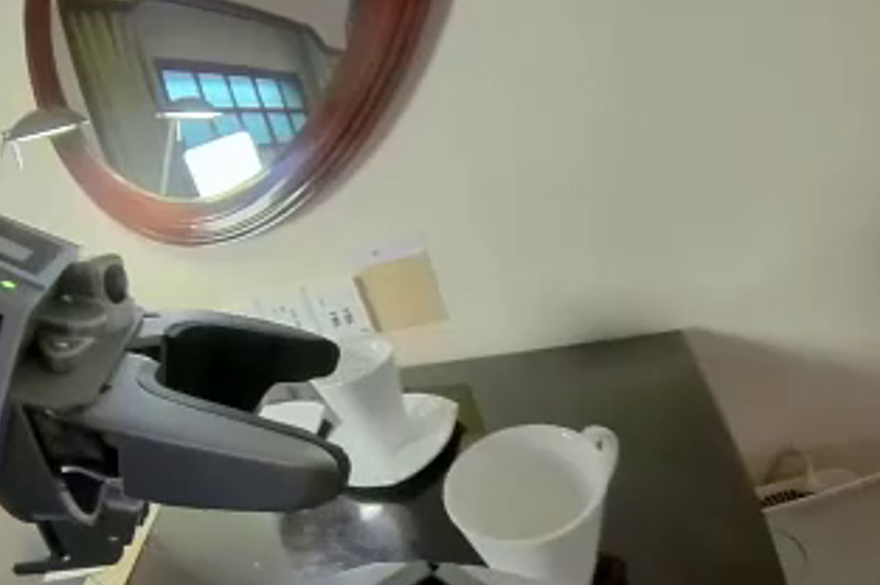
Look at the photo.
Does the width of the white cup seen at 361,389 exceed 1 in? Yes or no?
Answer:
Yes.
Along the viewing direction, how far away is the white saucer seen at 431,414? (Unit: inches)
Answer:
17.3 in.
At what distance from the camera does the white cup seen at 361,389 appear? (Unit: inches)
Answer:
14.4 in.
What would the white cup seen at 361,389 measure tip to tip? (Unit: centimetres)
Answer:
11.0 cm.
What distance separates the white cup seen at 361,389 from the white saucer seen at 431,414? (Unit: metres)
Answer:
0.103 m.
